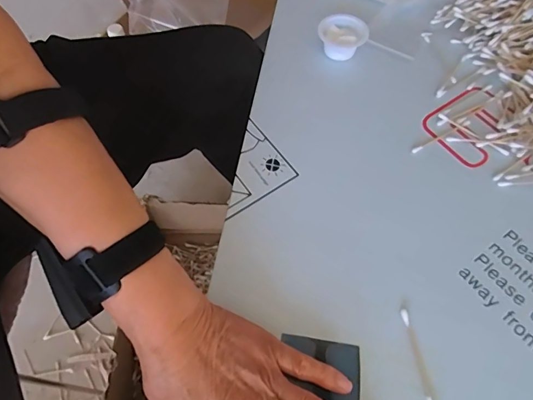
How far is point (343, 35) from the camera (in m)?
0.45
